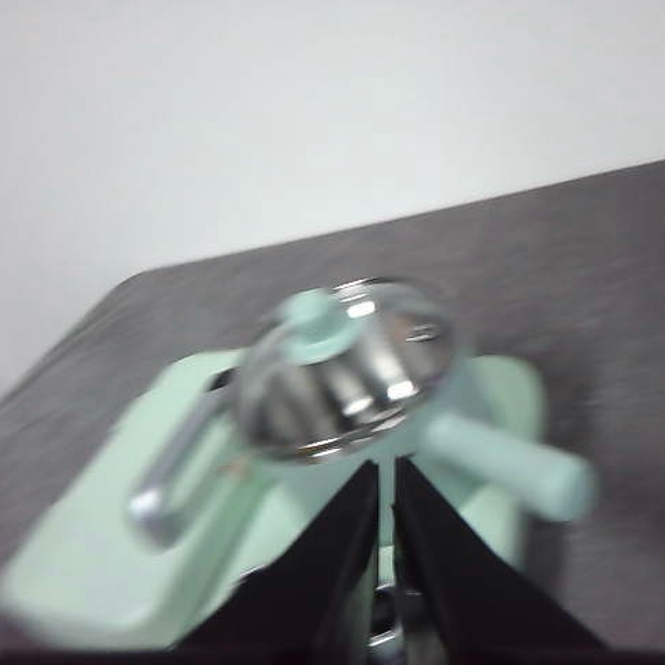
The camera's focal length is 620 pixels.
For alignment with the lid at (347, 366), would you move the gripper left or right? Looks like left.
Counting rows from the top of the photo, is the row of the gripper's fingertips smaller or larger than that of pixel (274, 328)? The row number is larger for the gripper's fingertips.
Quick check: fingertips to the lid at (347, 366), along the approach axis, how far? It's 0.225 metres.
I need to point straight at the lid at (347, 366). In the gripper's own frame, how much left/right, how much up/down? It's 0.022 metres left and 0.078 metres down in the gripper's frame.
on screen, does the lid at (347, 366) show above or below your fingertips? In the image, the lid at (347, 366) is above the fingertips.
